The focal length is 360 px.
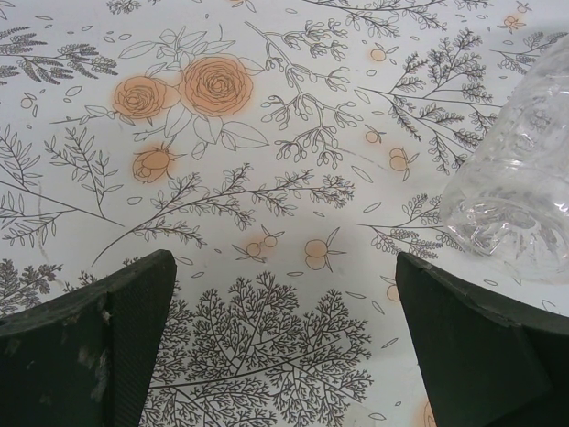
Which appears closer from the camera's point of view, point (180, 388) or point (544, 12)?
point (180, 388)

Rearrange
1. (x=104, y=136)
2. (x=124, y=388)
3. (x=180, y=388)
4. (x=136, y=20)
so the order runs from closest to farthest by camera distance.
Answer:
(x=124, y=388)
(x=180, y=388)
(x=104, y=136)
(x=136, y=20)

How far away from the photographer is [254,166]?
186mm

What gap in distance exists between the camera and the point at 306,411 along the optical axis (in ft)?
0.515

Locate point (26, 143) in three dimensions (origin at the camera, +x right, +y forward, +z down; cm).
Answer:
(-13.0, 17.8, -3.5)

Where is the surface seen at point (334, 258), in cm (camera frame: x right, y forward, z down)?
(2.5, 17.7, 2.2)

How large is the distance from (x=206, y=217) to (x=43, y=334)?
113 mm

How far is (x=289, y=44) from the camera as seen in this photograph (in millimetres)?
209

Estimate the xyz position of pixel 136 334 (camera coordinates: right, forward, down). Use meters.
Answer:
(-0.045, 0.108, 0.037)

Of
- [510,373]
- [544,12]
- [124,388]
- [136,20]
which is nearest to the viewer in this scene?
[510,373]

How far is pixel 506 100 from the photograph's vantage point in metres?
0.213

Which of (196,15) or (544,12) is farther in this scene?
(544,12)

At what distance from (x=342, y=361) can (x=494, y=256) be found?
0.313 feet

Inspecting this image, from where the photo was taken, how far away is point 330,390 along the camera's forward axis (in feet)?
0.526

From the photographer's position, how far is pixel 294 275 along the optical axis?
0.173 m

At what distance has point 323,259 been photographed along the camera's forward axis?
176 millimetres

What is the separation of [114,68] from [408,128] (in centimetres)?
16.6

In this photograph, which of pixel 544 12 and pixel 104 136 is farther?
pixel 544 12

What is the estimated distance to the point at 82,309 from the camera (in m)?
0.080

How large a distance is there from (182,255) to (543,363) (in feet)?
0.466

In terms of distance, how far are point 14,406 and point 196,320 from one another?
10.4 cm

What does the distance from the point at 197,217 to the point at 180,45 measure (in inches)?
4.02

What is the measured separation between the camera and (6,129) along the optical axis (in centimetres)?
17.9
